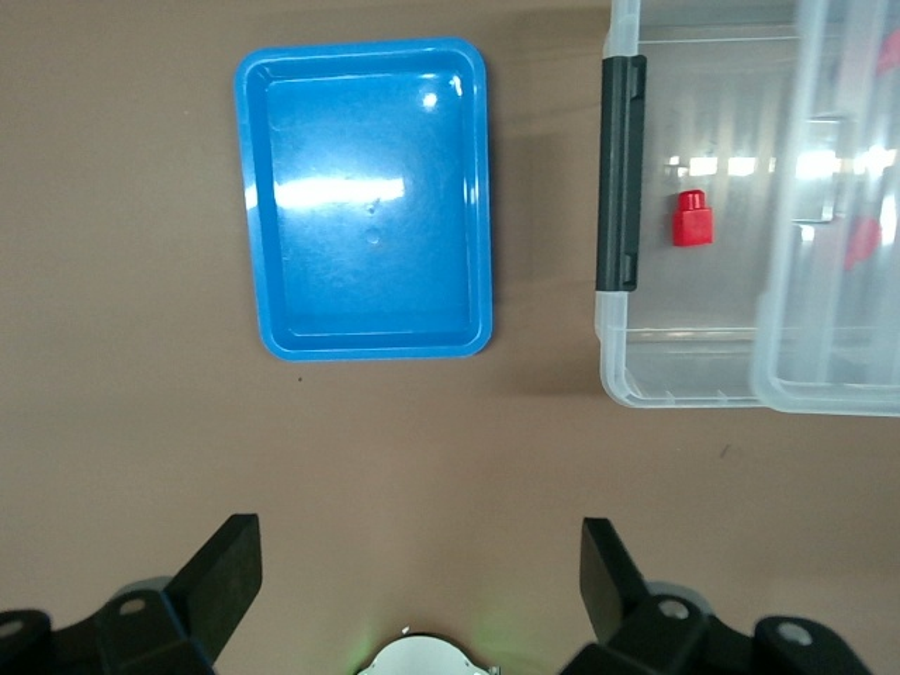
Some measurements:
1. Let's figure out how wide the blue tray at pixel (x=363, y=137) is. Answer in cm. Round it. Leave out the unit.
26
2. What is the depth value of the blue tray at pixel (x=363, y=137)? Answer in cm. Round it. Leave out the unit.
60
